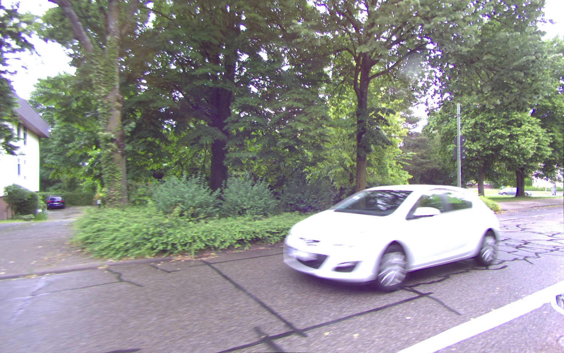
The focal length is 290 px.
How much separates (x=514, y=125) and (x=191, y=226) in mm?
27893

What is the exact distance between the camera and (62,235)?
7.88 meters

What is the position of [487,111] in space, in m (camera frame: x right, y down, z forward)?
(17.71, -5.58, 25.22)

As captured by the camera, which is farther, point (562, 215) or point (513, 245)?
point (562, 215)

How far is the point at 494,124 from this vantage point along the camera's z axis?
24715 mm

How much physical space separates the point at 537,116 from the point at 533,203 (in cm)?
1079

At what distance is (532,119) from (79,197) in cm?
5365

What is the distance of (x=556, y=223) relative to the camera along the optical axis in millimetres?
10988

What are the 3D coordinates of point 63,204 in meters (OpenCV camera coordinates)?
(-27.71, 3.07, 36.32)

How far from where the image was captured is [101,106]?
6885 millimetres

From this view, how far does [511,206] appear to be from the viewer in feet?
66.5

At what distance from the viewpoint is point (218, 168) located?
13349 mm

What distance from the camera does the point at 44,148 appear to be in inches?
1487

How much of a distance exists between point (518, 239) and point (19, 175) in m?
32.5

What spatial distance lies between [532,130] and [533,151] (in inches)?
76.2

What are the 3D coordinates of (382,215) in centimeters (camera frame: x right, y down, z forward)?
(162, 58, 477)

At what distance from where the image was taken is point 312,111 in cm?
864

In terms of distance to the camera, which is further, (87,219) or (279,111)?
(279,111)

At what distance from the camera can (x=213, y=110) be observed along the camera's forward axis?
438 inches

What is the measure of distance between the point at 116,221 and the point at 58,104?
952 centimetres

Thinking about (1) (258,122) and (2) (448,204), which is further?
(1) (258,122)

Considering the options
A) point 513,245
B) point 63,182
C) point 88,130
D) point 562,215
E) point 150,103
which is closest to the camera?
point 513,245

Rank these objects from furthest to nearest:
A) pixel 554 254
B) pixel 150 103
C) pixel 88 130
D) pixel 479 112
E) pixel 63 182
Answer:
pixel 63 182 > pixel 479 112 > pixel 88 130 > pixel 150 103 > pixel 554 254
